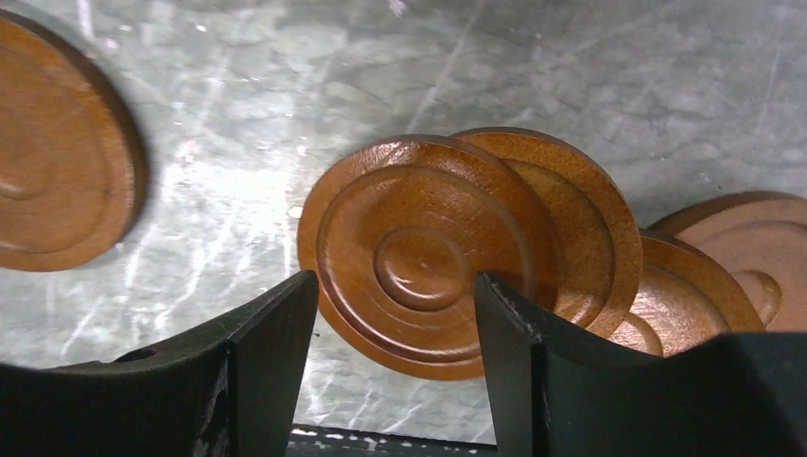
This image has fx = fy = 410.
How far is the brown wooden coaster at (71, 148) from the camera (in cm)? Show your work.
Physical size ≈ 9.5 cm
Edge pixels: (72, 48), (72, 267)
Size in pixels = 267 - 48 = 219 px
Distance = focal length · physical size / size in pixels = 410 · 9.5 / 219 = 17.8 cm
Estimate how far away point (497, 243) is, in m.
0.138
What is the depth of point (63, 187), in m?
0.173
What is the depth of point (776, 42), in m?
0.160
